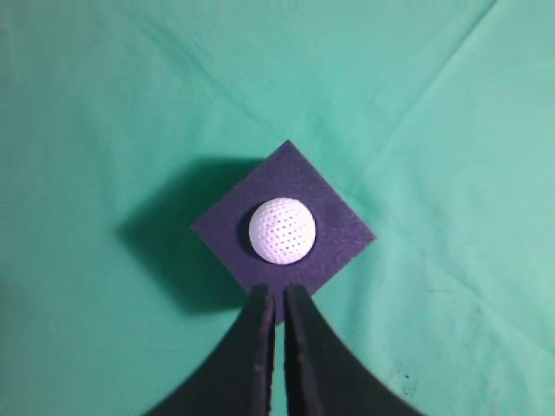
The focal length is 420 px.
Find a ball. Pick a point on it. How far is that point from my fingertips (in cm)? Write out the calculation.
Where the fingertips would meet: pixel (275, 281), depth ≈ 12.1 cm
Ball: pixel (282, 230), depth ≈ 25.6 cm
Forward = object depth - fingertip depth = 25.6 - 12.1 = 13.5 cm
Right of the fingertips ≈ 0.3 cm
Down from the fingertips ≈ -0.2 cm
Distance = √(forward² + right² + down²) = √(13.5² + 0.3² + (-0.2)²) = 13.5 cm
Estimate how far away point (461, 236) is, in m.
0.342
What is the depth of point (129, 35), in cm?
36.9
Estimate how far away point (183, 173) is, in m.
0.358
